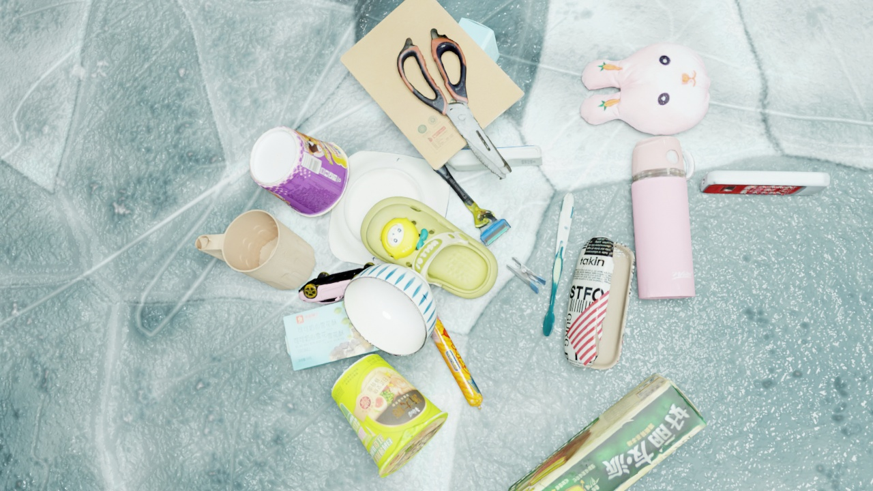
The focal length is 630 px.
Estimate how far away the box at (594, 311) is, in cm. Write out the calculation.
Edges: (607, 238), (589, 367)
Real size across the line of sight: about 16.3 cm
Apparent size = sqrt((607 - 589)^2 + (367 - 238)^2) = 130 px
Depth = focal length * real size / apparent size = 630 * 16.3 / 130 = 79.0 cm
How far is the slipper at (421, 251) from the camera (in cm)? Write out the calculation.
Edges: (365, 215), (495, 280)
Real size across the line of sight: about 18.5 cm
Apparent size = sqrt((495 - 365)^2 + (280 - 215)^2) = 145 px
Depth = focal length * real size / apparent size = 630 * 18.5 / 145 = 80.4 cm
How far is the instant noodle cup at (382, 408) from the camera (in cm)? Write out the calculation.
Edges: (339, 376), (419, 450)
Real size across the line of sight: about 13.8 cm
Apparent size = sqrt((419 - 339)^2 + (450 - 376)^2) = 109 px
Depth = focal length * real size / apparent size = 630 * 13.8 / 109 = 79.8 cm
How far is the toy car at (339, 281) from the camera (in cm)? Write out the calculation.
Edges: (299, 298), (374, 263)
Real size across the line of sight: about 11.0 cm
Apparent size = sqrt((374 - 299)^2 + (298 - 263)^2) = 83 px
Depth = focal length * real size / apparent size = 630 * 11.0 / 83 = 83.5 cm
